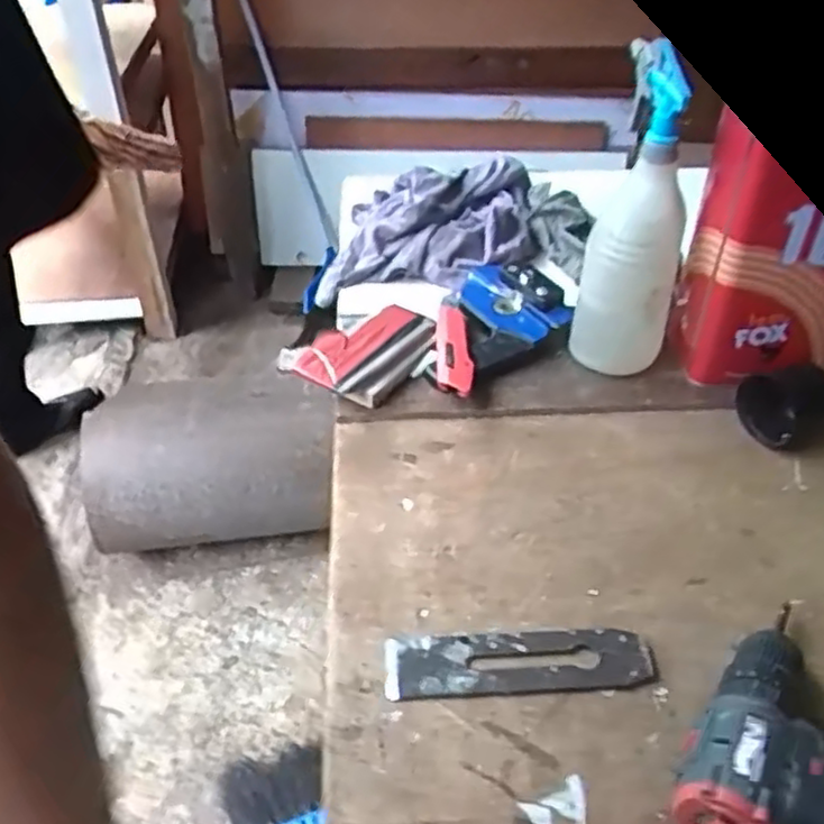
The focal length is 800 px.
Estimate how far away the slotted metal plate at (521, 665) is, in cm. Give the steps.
Edges: (385, 669), (652, 655)
Actual size ~ 18.3 cm
Size in the image = sqrt((652 - 385)**2 + (669 - 655)**2) = 267 px
Distance from the camera = focal length * actual size / size in the image = 800 * 18.3 / 267 = 54.8 cm
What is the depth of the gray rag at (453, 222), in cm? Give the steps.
Edges: (340, 243), (593, 219)
Actual size ~ 30.9 cm
Size in the image = sqrt((593 - 340)**2 + (243 - 219)**2) = 254 px
Distance from the camera = focal length * actual size / size in the image = 800 * 30.9 / 254 = 97.3 cm
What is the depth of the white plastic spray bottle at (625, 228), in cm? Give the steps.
Edges: (668, 40), (605, 375)
Actual size ~ 31.3 cm
Size in the image = sqrt((668 - 605)**2 + (375 - 40)**2) = 341 px
Distance from the camera = focal length * actual size / size in the image = 800 * 31.3 / 341 = 73.4 cm
